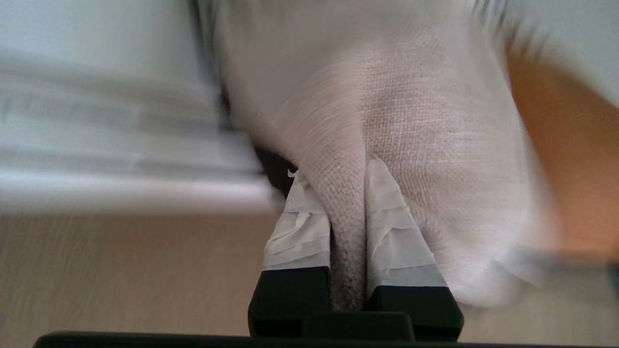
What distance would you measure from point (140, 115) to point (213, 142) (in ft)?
0.233

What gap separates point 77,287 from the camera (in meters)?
0.283

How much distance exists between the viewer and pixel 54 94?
247 millimetres

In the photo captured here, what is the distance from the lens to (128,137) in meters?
0.279

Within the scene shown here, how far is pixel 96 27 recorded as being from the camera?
0.271 meters

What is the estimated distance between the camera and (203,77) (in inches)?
12.80

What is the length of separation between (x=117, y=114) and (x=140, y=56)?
6.1cm

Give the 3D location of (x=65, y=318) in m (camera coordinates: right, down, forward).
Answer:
(-0.226, 0.130, 0.286)

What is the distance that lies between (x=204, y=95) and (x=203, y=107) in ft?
0.041

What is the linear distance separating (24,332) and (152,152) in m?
0.189

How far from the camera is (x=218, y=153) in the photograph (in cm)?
32.9

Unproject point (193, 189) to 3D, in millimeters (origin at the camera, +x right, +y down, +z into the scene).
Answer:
(-116, 12, 311)

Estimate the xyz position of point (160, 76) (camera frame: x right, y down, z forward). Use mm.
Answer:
(-145, -97, 301)

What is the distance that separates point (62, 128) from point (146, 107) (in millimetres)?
67

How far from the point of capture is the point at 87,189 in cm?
26.1

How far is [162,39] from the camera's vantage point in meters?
0.305

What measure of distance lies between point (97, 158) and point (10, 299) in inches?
5.46

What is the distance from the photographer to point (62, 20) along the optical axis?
257 mm
